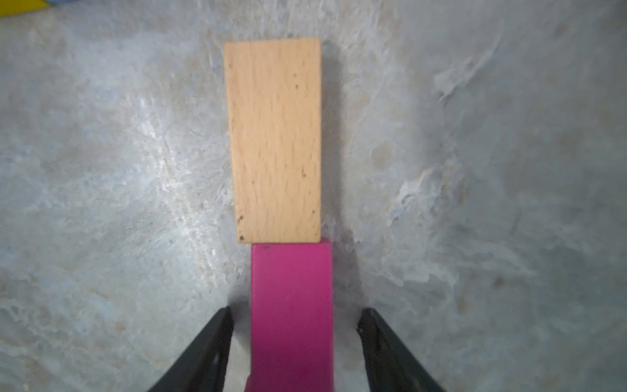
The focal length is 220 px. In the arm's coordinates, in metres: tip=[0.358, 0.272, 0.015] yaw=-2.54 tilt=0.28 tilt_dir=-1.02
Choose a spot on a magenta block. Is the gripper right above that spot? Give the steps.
Magenta block: pixel (291, 312)
Spot straight below the gripper: (301, 321)
Error right in the image ≈ -0.003 m
Error up in the image ≈ 0.014 m
Image right, in the arm's axes = (cos(yaw), sin(yaw)) = (cos(-2.54), sin(-2.54)) = (-0.824, -0.566)
Image up, in the arm's axes = (-sin(yaw), cos(yaw)) = (0.566, -0.824)
Move = error right × image right + error up × image up = -0.003 × (-0.824, -0.566) + 0.014 × (0.566, -0.824) = (0.010, -0.010) m
Goal = tip + move = (0.358, 0.272) + (0.010, -0.010) = (0.368, 0.262) m
Distance to move = √(0.010² + (-0.010)²) = 0.014 m
Lined up (within 0.02 m)? 0.014 < 0.02, so yes
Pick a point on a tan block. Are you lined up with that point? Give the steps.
Tan block: pixel (274, 138)
Spot straight below the gripper: (301, 321)
Error right in the image ≈ -0.010 m
Error up in the image ≈ 0.071 m
Image right, in the arm's axes = (cos(yaw), sin(yaw)) = (cos(-2.54), sin(-2.54)) = (-0.824, -0.566)
Image up, in the arm's axes = (-sin(yaw), cos(yaw)) = (0.566, -0.824)
Move = error right × image right + error up × image up = -0.010 × (-0.824, -0.566) + 0.071 × (0.566, -0.824) = (0.048, -0.053) m
Goal = tip + move = (0.358, 0.272) + (0.048, -0.053) = (0.406, 0.219) m
Distance to move = √(0.048² + (-0.053)²) = 0.072 m
Lined up (within 0.02 m)? 0.072 ≥ 0.02, so no
